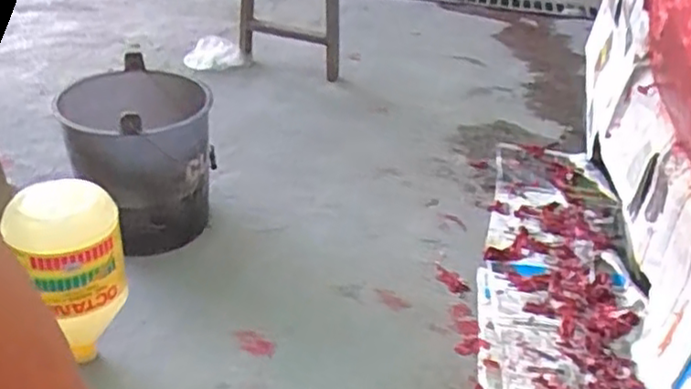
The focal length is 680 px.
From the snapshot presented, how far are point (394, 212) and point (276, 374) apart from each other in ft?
1.755

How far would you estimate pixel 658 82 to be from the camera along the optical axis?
1340mm

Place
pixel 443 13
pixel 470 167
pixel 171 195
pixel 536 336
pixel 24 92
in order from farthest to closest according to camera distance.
pixel 443 13
pixel 24 92
pixel 470 167
pixel 171 195
pixel 536 336

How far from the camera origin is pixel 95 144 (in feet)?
4.173

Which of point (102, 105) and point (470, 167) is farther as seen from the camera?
point (470, 167)

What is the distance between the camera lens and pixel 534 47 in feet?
7.510

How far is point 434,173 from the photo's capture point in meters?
1.678

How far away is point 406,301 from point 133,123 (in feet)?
1.934

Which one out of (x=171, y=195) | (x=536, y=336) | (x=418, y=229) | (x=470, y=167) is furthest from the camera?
(x=470, y=167)

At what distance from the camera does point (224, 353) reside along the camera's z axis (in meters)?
1.151

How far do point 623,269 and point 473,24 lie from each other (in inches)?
60.04

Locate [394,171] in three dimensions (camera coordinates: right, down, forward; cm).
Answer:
(12.1, -5.7, 168.1)

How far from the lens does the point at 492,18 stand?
2.785 m

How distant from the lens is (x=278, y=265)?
1.380m

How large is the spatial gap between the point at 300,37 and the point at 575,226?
1.120 metres

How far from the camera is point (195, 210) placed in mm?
1435

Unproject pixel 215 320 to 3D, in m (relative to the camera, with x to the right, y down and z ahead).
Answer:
(-0.235, 0.228, 1.230)

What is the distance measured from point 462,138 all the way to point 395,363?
0.852 m

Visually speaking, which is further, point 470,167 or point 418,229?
point 470,167

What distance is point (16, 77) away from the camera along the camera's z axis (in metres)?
2.068

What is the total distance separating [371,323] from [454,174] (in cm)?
55.2

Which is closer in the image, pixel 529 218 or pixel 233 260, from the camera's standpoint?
pixel 233 260

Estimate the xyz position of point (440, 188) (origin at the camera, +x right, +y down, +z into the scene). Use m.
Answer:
(0.226, -0.014, 1.627)
